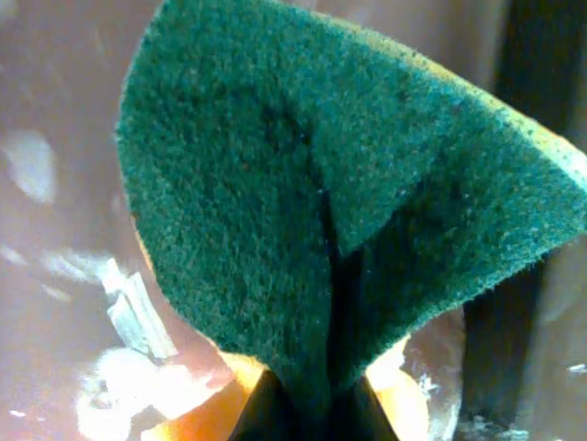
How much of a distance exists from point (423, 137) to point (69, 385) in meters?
0.14

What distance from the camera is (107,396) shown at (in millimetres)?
149

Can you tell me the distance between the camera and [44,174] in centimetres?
13.8

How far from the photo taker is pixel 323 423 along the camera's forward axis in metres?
0.07

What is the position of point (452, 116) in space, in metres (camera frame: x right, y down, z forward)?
(0.026, -0.017, 0.072)

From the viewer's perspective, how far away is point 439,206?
0.07 metres

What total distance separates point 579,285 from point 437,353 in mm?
54

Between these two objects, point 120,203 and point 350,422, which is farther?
point 120,203

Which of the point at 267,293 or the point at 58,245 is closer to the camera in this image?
the point at 267,293

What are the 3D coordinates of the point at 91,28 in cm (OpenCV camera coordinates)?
(-5.8, -5.5, 13.1)

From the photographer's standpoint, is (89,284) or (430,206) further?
(89,284)

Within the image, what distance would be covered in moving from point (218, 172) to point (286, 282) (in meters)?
0.02

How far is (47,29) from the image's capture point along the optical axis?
0.431 feet

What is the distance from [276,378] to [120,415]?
9.5 centimetres

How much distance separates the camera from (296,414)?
0.230 ft

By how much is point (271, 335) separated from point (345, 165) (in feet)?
0.11

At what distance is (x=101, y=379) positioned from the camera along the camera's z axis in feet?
0.48

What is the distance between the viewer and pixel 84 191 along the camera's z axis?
13.8cm

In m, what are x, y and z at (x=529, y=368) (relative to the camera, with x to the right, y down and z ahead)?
(0.081, 0.050, 0.148)

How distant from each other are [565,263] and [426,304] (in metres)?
0.10

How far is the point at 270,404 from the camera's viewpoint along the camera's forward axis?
2.77 inches
